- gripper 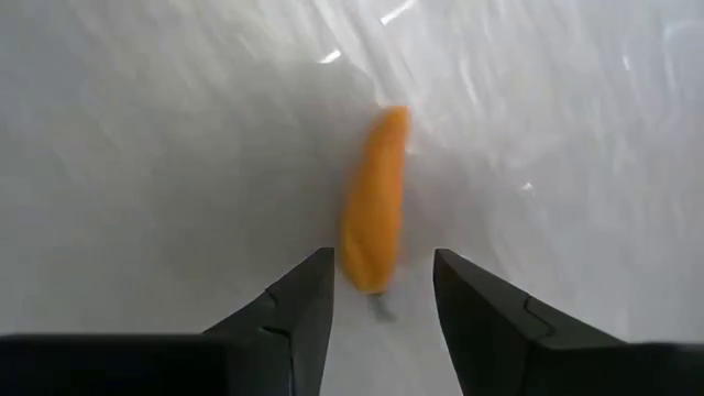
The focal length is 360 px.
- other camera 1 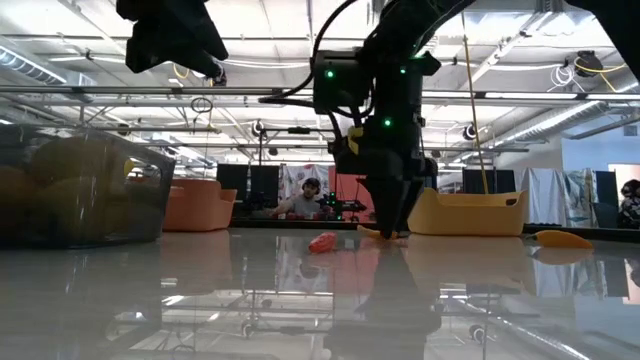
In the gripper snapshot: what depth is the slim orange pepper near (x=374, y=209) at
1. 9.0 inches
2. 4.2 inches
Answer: 2.
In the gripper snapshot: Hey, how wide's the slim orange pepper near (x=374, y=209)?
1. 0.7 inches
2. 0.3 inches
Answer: 1.
